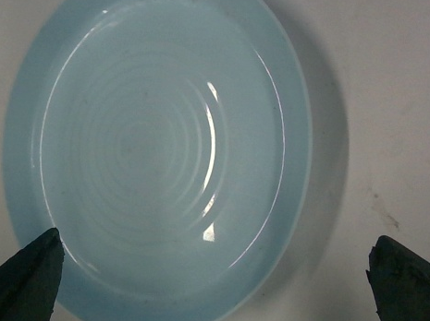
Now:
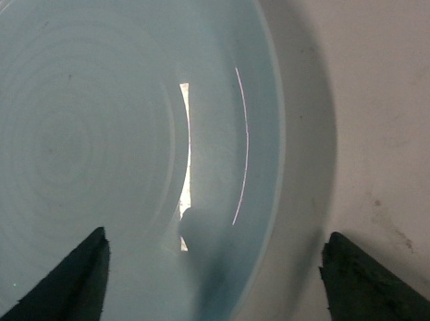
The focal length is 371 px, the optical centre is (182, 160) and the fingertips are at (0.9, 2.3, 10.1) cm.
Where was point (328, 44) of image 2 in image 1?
[345, 82]
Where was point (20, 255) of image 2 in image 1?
[102, 228]
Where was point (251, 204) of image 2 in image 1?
[285, 194]
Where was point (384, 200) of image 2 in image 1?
[380, 194]
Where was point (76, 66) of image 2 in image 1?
[150, 86]
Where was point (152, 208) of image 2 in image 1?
[208, 197]
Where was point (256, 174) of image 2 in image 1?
[290, 173]
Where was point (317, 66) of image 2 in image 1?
[336, 97]
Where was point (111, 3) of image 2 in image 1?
[180, 39]
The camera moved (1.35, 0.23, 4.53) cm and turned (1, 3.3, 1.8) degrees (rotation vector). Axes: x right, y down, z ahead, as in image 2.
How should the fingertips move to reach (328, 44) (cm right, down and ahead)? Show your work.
In image 1: (345, 82)
Lens distortion: small
Corrected for the turn = (345, 82) rotated by (-1, -3.3, -1.8) degrees = (317, 86)
Parallax in y = 86 - 44 = 42 px
Pixels from centre = 86 - 160 = -74 px
Depth = (focal length · move down - pixels from centre · move ahead) / parallax = (371 · 0.23 - (-74) · 4.53) / 42 = (85.33 - (-335.22)) / 42 = 420.55 / 42 = 10.0 cm
Right of the camera = (x - centre x) · depth / focal length = (328 - 182) · 10.0 / 371 = 3.9 cm
Down from the camera = (y - centre y) · depth / focal length = (44 - 160) · 10.0 / 371 = -3.1 cm
Offset = (right, down, depth) - fingertips = (3.9, -3.1, 10.0) - (0.9, 2.3, 10.1) = (3.0, -5.4, -0.1) cm
Is that point where the fingertips would close? no
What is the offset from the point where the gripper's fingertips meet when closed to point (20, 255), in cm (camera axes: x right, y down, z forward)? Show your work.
In image 1: (102, 228)
Lens distortion: small
Corrected for the turn = (102, 228) rotated by (-1, -3.3, -1.8) degrees = (81, 239)
Parallax in x = 81 - 20 = 61 px
Pixels from centre = 81 - 182 = -101 px
Depth = (focal length · move right - pixels from centre · move ahead) / parallax = (371 · 1.35 - (-101) · 4.53) / 61 = (500.85 - (-457.53)) / 61 = 958.38 / 61 = 15.7 cm
Right of the camera = (x - centre x) · depth / focal length = (20 - 182) · 15.7 / 371 = -6.9 cm
Down from the camera = (y - centre y) · depth / focal length = (255 - 160) · 15.7 / 371 = 4.0 cm
Offset = (right, down, depth) - fingertips = (-6.9, 4.0, 15.7) - (0.9, 2.3, 10.1) = (-7.8, 1.7, 5.6) cm
Is that point where the fingertips would close? no
